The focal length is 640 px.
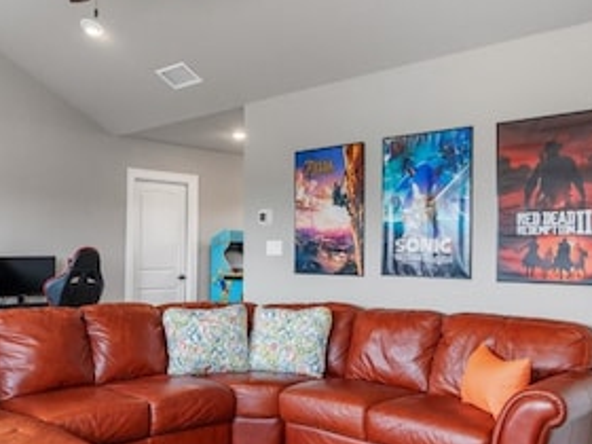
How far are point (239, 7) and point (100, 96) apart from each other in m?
2.24

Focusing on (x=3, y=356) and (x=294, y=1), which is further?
(x=294, y=1)

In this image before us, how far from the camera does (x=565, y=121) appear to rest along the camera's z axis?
3.65 m

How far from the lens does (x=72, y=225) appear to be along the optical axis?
6.27 meters

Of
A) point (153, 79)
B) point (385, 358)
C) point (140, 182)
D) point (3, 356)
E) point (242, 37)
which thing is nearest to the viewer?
point (3, 356)

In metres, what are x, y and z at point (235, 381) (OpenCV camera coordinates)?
(-0.36, 0.93, 3.64)

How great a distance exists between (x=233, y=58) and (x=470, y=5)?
175 centimetres

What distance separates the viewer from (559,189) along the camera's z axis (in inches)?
144

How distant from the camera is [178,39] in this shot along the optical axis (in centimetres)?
471

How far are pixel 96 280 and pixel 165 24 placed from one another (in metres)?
2.14

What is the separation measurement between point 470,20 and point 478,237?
4.07 feet

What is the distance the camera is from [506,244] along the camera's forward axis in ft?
12.6

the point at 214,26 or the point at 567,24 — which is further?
the point at 214,26

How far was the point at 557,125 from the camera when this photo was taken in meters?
3.68

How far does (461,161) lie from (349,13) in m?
1.12

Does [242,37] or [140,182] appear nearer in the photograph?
[242,37]

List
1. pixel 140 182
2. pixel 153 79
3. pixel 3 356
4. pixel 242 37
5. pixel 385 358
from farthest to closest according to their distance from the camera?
pixel 140 182 → pixel 153 79 → pixel 242 37 → pixel 385 358 → pixel 3 356

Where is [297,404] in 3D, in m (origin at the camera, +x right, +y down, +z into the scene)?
(-0.01, 0.99, 3.43)

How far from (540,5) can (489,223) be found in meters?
1.19

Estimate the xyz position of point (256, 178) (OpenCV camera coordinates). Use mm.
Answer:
(-343, -345, 5214)

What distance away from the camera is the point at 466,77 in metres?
4.07

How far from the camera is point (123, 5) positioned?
14.8 ft

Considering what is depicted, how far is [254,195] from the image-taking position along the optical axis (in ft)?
17.1
